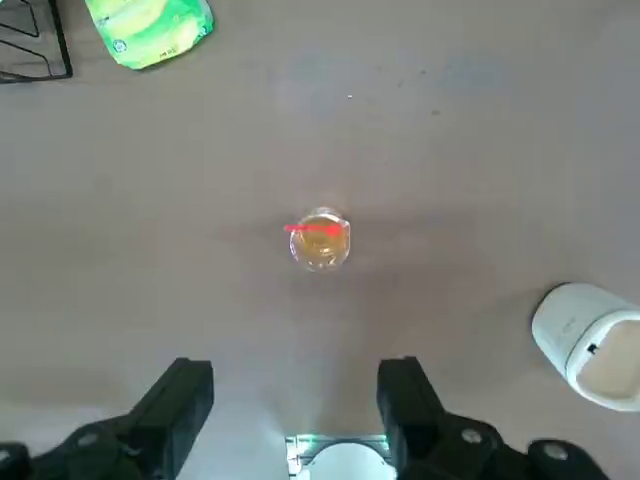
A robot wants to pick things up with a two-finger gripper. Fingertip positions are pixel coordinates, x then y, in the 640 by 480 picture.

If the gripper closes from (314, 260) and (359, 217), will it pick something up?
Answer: No

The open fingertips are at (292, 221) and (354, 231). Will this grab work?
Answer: Yes

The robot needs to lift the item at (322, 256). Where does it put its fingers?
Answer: [[291, 229], [352, 244]]

